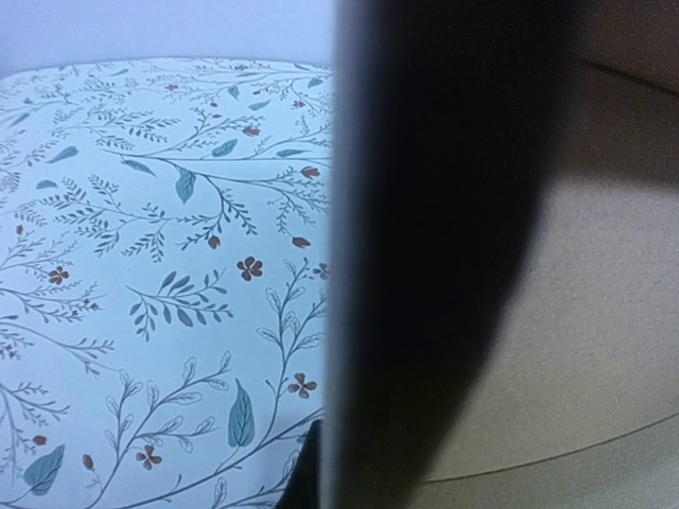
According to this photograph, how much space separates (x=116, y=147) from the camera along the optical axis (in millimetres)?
264

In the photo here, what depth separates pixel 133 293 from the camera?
0.622 feet

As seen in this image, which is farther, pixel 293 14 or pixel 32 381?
pixel 293 14

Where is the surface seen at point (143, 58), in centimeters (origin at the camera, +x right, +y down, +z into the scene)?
(-25.0, -24.8, 38.1)

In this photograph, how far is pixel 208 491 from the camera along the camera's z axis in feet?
0.44

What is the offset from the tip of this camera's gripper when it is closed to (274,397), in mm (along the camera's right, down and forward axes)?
(-32, 22, 79)

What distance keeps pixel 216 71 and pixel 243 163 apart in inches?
7.27

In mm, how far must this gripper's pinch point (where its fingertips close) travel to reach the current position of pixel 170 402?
108

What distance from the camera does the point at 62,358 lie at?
0.503ft

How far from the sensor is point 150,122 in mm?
294

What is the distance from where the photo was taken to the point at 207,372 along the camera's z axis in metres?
0.17

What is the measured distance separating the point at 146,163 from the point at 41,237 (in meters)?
0.10

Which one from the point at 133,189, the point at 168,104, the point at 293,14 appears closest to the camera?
the point at 133,189

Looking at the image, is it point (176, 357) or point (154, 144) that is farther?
point (154, 144)

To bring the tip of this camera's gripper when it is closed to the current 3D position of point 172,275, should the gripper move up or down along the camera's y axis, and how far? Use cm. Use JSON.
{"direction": "up", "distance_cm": 3.7}

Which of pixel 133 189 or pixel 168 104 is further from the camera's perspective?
pixel 168 104

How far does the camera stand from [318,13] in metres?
0.38

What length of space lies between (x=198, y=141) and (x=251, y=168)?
6.0 centimetres

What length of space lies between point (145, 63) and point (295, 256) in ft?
1.15

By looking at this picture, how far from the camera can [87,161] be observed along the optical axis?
248 mm

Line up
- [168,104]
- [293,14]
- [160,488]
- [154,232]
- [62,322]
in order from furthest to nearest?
[293,14], [168,104], [154,232], [62,322], [160,488]

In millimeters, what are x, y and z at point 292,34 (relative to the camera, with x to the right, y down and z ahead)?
(-55, -271, 400)

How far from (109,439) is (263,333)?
0.334ft

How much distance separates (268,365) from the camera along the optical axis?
18.2 centimetres

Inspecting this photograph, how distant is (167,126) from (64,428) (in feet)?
0.85

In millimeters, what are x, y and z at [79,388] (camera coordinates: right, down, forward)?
(-135, 73, 147)
